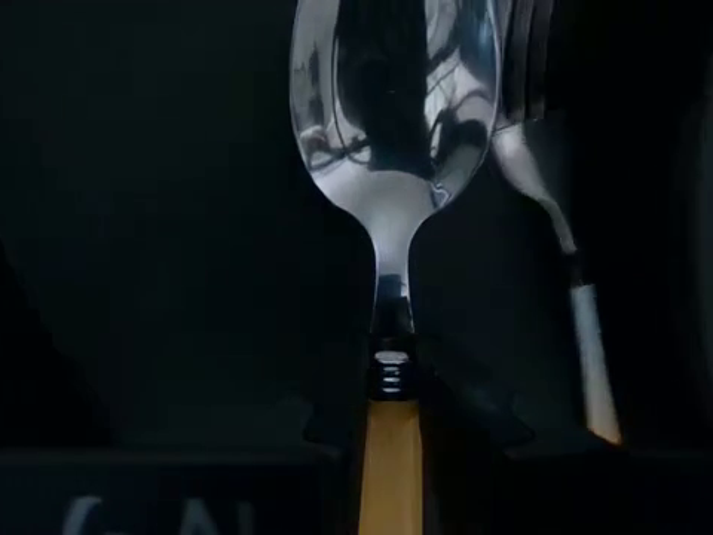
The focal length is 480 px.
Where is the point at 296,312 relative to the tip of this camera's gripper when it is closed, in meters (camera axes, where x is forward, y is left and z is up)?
(0.012, 0.024, 0.009)

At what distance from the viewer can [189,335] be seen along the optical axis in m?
0.124

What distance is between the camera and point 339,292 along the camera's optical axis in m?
0.122

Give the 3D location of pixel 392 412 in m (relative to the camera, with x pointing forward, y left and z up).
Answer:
(0.094, -0.007, -0.028)

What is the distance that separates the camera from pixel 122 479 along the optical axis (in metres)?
0.033

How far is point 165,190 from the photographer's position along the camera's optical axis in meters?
0.109

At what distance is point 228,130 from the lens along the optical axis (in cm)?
11.0

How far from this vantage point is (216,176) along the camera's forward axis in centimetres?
11.1

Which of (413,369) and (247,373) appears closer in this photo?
(413,369)

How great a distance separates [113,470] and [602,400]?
136 millimetres

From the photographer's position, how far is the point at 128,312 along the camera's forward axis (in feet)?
0.410

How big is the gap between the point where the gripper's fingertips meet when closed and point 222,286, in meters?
0.045

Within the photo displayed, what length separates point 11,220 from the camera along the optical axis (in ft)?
0.339

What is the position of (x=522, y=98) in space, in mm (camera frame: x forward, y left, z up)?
(118, -41, 41)

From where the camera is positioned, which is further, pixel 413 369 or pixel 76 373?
pixel 76 373

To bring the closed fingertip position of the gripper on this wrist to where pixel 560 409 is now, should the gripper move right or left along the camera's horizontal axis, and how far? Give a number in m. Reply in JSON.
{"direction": "right", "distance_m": 0.051}

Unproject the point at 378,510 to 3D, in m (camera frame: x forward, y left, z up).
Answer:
(0.093, -0.004, -0.048)

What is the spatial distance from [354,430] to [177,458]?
33mm

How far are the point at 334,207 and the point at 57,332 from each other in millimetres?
78

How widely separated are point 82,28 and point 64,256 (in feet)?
0.161

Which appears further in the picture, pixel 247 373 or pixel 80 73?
pixel 247 373

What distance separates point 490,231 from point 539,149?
24 mm

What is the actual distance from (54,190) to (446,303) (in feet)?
0.319

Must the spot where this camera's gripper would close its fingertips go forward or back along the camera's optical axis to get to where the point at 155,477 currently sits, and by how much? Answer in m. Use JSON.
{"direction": "back", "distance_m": 0.076}

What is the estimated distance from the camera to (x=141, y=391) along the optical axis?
13.0cm
